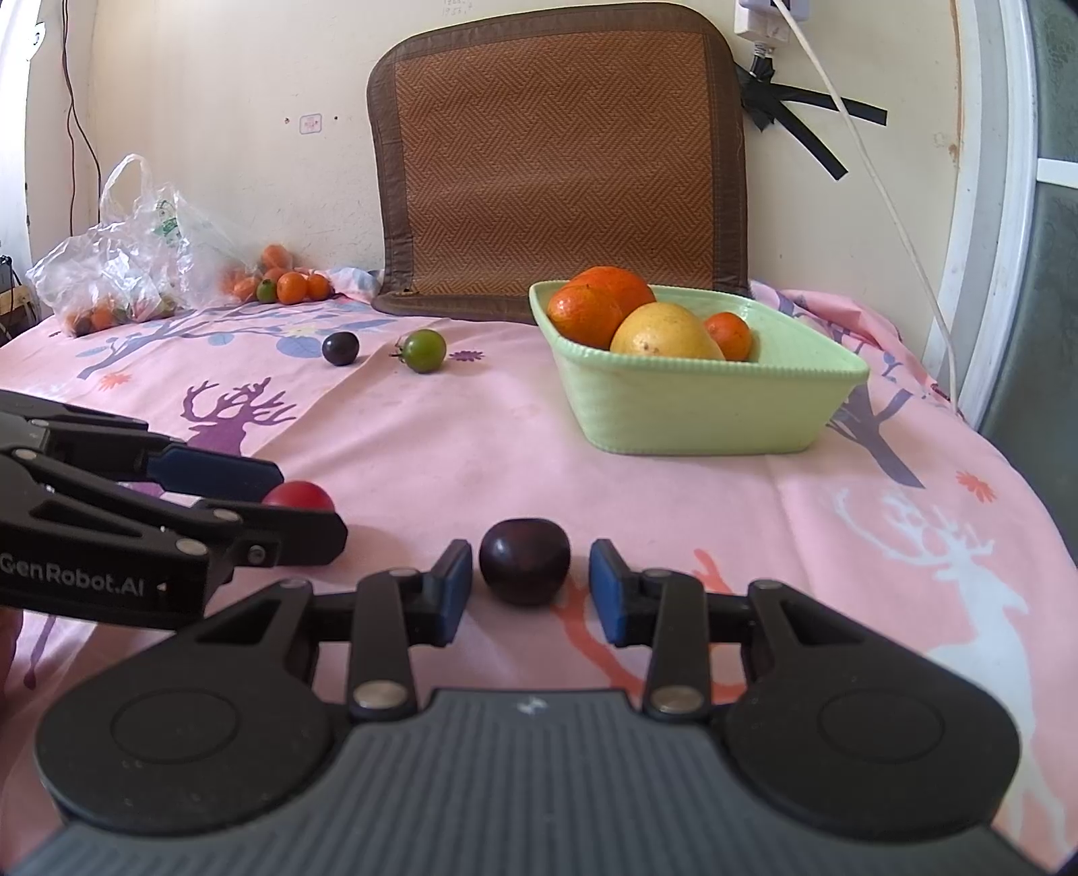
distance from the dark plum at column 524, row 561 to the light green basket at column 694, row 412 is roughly 11.2 cm
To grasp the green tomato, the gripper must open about 3.1 cm.
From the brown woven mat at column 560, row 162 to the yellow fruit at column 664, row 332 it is 32.0 cm.
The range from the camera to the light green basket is 21.6 cm.
